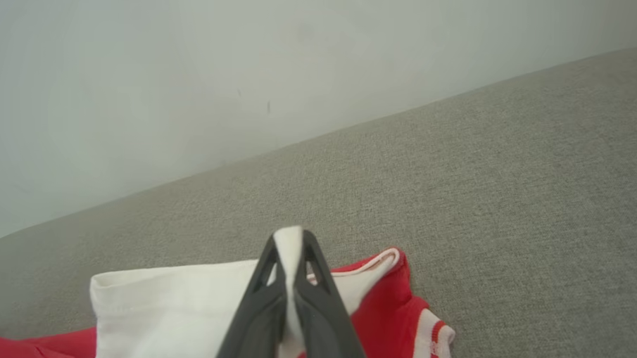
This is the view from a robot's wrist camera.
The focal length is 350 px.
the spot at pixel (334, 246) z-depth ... 21.4 cm
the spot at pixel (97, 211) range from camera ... 38.5 cm
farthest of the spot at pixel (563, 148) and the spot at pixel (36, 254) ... The spot at pixel (36, 254)
